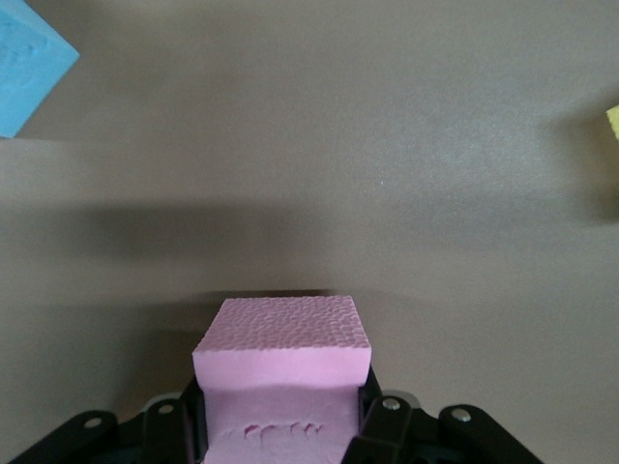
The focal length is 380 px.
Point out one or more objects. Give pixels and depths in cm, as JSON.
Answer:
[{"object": "small pink foam cube", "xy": [282, 361], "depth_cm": 12.5}]

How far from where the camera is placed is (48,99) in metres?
0.198

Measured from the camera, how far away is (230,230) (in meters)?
0.199

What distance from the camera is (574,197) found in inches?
7.67

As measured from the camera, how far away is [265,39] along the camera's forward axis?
0.191 metres

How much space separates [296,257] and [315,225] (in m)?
0.020

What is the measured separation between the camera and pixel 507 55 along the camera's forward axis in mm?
188

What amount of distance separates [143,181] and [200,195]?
0.105 ft

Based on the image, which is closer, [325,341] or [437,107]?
[325,341]

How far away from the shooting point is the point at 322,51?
0.626 ft

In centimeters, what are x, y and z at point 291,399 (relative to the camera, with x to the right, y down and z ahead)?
(-0.7, 5.7, 12.7)

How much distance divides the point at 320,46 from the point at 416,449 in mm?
180

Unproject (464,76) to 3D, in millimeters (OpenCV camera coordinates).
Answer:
(78, -80, 190)

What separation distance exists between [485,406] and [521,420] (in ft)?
0.074

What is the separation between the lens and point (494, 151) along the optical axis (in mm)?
194

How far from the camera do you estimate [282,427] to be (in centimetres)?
12.8
